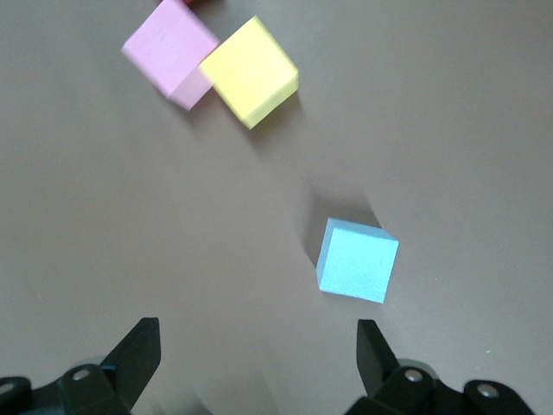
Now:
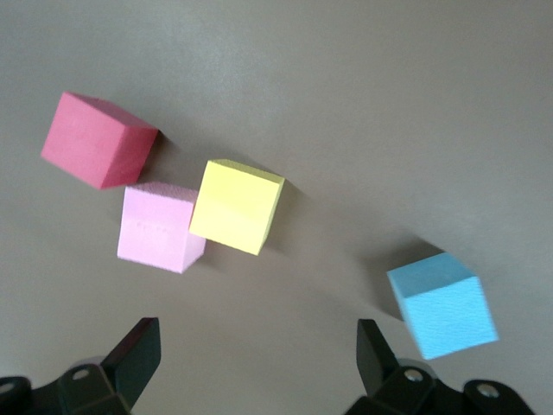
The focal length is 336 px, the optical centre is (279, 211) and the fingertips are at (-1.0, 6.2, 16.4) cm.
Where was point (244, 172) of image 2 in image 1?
[273, 43]
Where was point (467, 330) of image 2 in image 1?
[365, 282]
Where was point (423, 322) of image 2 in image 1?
[337, 257]
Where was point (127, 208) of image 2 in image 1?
[157, 14]
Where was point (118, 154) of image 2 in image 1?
out of view
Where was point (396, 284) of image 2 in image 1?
[329, 229]
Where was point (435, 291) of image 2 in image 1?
[362, 237]
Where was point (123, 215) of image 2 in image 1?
[151, 17]
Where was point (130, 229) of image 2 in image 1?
[149, 32]
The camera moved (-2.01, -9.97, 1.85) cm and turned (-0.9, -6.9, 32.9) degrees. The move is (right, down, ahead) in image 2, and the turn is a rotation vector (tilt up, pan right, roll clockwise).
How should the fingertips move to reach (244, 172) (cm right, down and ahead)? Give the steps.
Match in image 1: (273, 43)
Lens distortion: small
With the camera's turn undone = (273, 43) rotated by (0.9, 6.9, -32.9) degrees = (220, 58)
Shift in y = 58 - 172 = -114 px
Pixels from centre = 58 - 211 = -153 px
Depth = (focal length · move down - pixels from centre · move ahead) / shift = (336 · (-9.97) - (-153) · 1.85) / (-114) = (-3349.92 - (-283.05)) / (-114) = -3066.87 / (-114) = 26.9 cm
Right of the camera = (x - centre x) · depth / focal length = (244 - 279) · 26.9 / 336 = -2.8 cm
Down from the camera = (y - centre y) · depth / focal length = (172 - 211) · 26.9 / 336 = -3.1 cm
Offset = (right, down, depth) - fingertips = (-2.8, -3.1, 26.9) - (-1.0, 6.2, 16.4) = (-1.8, -9.3, 10.5) cm
If I closed now, would that point be between the fingertips? no
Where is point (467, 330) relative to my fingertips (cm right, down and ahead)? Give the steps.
Match in image 1: (365, 282)
Lens distortion: small
With the camera's turn undone = (365, 282) rotated by (0.9, 6.9, -32.9) degrees = (432, 208)
Shift in y = 208 - 330 = -122 px
Pixels from centre = 208 - 211 = -3 px
Depth = (focal length · move down - pixels from centre · move ahead) / shift = (336 · (-9.97) - (-3) · 1.85) / (-122) = (-3349.92 - (-5.55)) / (-122) = -3344.37 / (-122) = 27.4 cm
Right of the camera ≈ 15.5 cm
Down from the camera ≈ 9.9 cm
Offset = (right, down, depth) - fingertips = (15.5, 9.9, 27.4) - (-1.0, 6.2, 16.4) = (16.5, 3.7, 11.0) cm
If I closed now, would that point be between the fingertips? no
